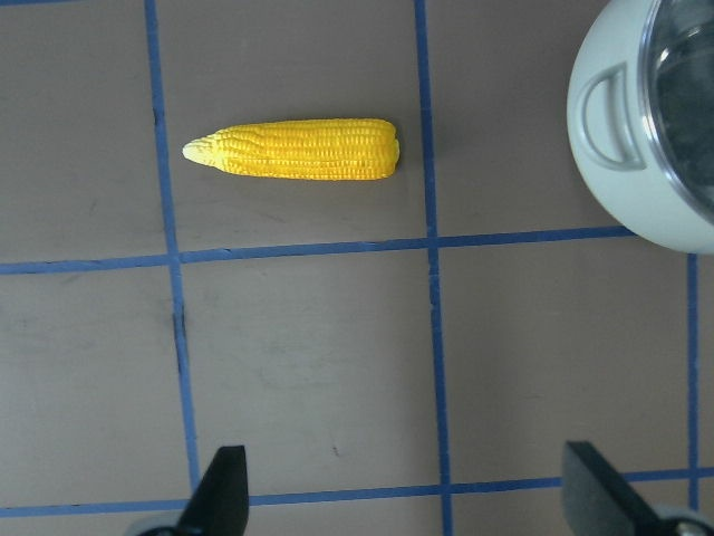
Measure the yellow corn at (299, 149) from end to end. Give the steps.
Actual span: about 18.4 cm
Edges: (183, 149), (398, 149)
Span in the image = 398 - 183 = 215 px
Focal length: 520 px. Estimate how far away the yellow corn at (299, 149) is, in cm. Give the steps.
Distance from the camera = focal length * actual span / span in the image = 520 * 18.4 / 215 = 44.5 cm
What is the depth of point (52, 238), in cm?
47.5
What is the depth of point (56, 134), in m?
0.47
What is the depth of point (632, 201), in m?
0.39
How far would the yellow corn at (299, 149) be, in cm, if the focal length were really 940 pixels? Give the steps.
Distance from the camera = focal length * actual span / span in the image = 940 * 18.4 / 215 = 80.4 cm
